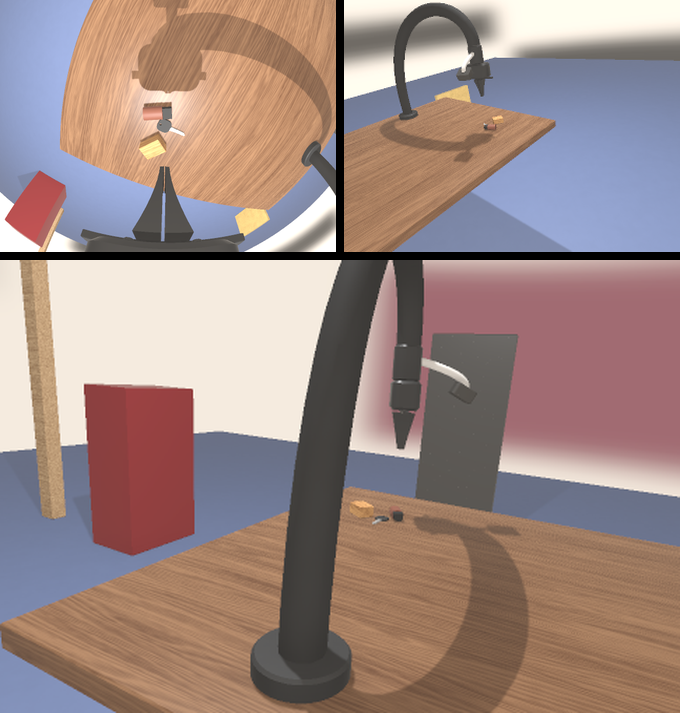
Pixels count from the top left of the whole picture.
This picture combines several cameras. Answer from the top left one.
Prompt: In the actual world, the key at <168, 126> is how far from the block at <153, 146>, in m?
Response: Somewhere around 0.044 m.

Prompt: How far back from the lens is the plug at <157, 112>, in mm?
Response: The camera is 230 mm from the plug at <157, 112>.

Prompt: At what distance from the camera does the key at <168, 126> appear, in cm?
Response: The key at <168, 126> sits about 25.9 cm away.

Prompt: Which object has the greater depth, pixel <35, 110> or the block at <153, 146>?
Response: Pixel <35, 110> is more distant.

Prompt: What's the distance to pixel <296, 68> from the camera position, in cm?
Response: Maybe 20.6 cm.

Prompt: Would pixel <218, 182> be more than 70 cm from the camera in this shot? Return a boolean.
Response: False

